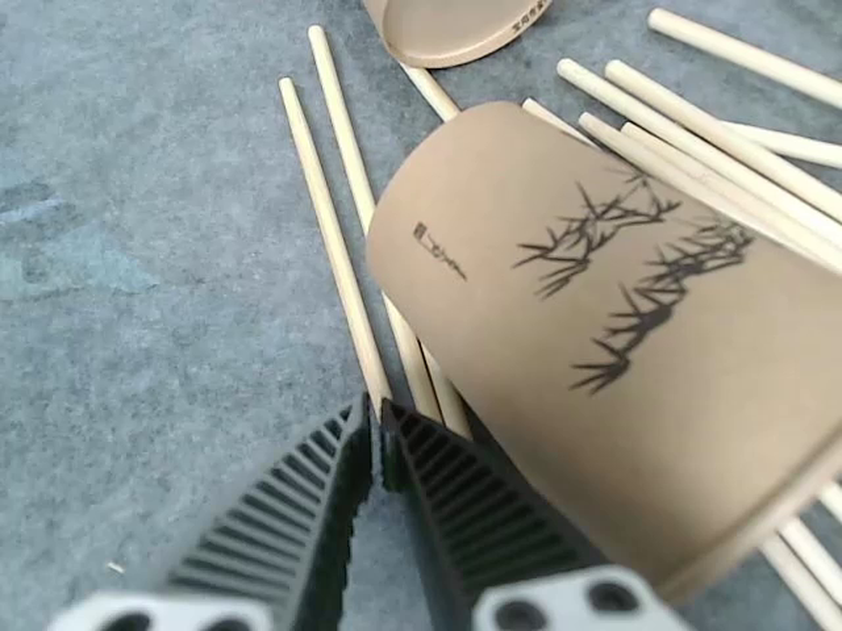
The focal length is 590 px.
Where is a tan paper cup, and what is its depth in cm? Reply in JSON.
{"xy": [645, 349], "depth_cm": 9.1}
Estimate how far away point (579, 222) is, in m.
0.104
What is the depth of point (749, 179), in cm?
16.5
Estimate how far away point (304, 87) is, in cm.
19.1
